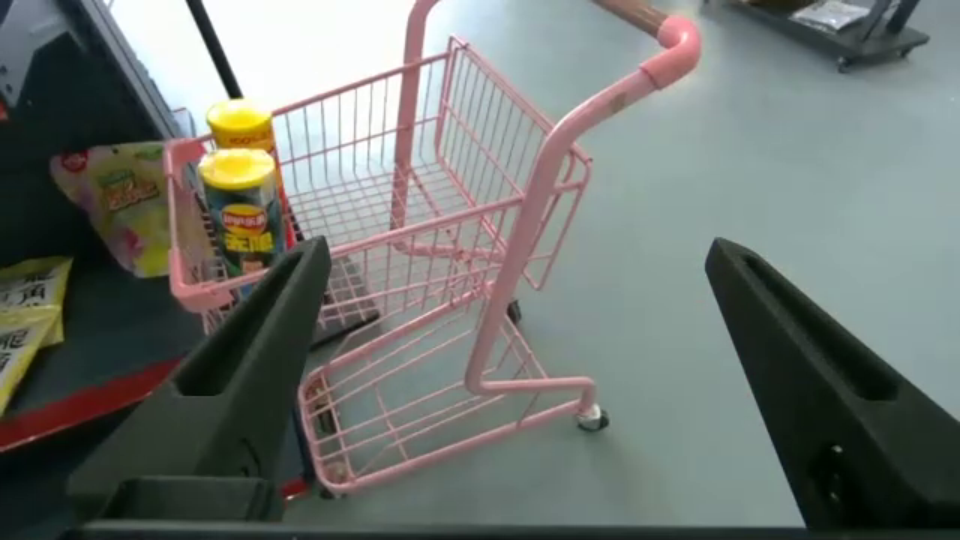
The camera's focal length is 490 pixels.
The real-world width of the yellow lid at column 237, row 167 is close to 0.068 m.
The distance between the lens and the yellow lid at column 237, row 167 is 0.481 m.
